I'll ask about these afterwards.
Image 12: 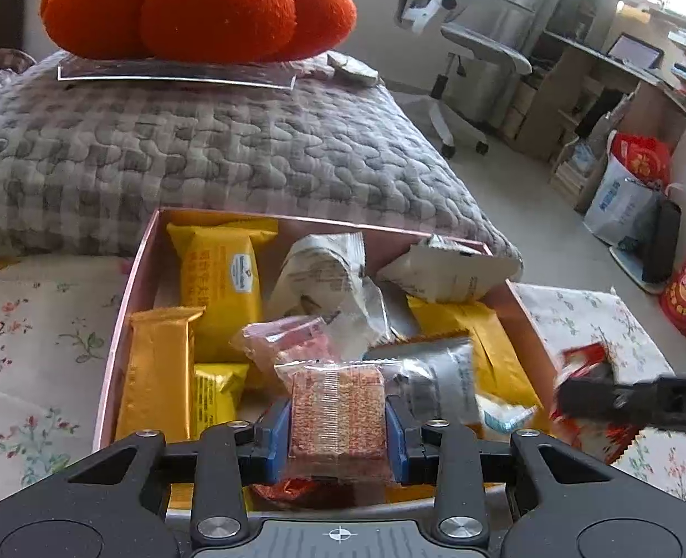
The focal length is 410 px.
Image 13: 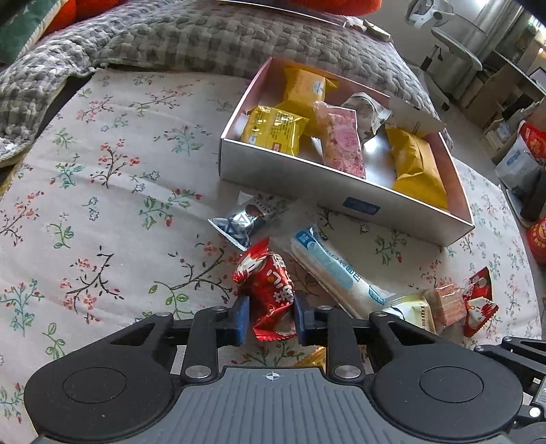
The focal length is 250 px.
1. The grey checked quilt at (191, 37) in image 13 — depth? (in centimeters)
25 cm.
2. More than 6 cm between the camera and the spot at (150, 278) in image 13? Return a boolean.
True
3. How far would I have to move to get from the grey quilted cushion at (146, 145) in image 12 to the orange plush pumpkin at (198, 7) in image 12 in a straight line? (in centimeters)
13 cm.
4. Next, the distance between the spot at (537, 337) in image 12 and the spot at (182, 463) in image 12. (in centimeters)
23 cm.
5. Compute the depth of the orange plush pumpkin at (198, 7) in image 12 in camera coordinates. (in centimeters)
27 cm.
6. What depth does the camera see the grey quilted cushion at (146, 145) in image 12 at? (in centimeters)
26 cm.
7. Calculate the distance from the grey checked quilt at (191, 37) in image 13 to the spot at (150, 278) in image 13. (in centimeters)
31 cm.
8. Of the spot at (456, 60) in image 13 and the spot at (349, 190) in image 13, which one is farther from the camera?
The spot at (456, 60) in image 13.
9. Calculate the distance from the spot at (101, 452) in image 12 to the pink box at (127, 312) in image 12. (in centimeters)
12 cm.
